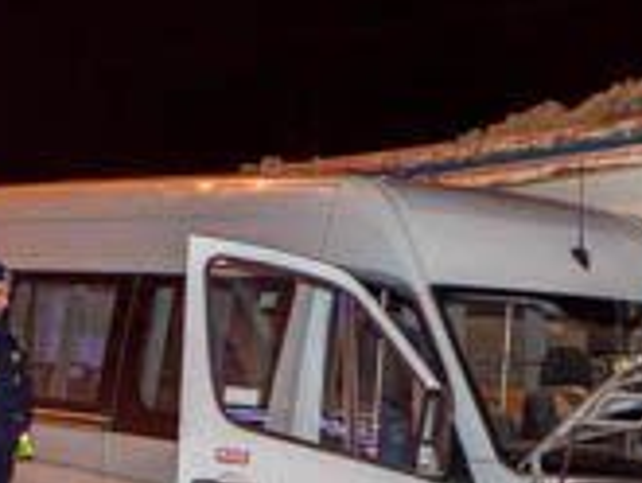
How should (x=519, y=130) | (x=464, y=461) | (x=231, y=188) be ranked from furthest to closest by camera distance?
1. (x=519, y=130)
2. (x=231, y=188)
3. (x=464, y=461)

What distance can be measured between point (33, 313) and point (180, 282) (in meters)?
1.30

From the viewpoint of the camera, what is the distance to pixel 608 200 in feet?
37.9

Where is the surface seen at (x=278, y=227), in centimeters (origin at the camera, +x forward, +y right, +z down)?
(1020, -17, -5)

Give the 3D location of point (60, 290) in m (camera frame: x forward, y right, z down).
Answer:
(11.50, -1.16, 0.22)

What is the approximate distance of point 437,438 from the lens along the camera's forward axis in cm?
875

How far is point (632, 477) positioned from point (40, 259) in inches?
154

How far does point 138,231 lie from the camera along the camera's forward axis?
36.3 ft

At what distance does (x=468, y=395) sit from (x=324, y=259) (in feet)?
4.13

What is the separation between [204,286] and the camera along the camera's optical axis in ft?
31.4

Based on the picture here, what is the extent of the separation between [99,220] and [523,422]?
9.29ft

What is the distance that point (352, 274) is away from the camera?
9415mm

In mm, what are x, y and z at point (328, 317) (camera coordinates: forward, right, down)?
(9433, 31, 281)

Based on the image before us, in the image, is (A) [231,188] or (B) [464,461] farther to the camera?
(A) [231,188]

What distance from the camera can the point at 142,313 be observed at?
425 inches

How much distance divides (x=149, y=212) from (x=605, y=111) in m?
2.47

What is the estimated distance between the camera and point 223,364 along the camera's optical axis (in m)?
9.62

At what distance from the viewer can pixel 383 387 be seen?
29.9 ft

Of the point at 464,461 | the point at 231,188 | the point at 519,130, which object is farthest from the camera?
the point at 519,130

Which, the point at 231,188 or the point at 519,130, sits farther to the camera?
the point at 519,130

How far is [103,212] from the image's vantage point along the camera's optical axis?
1141 centimetres

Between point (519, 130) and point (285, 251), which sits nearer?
point (285, 251)

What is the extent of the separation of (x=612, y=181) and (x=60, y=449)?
9.06 feet
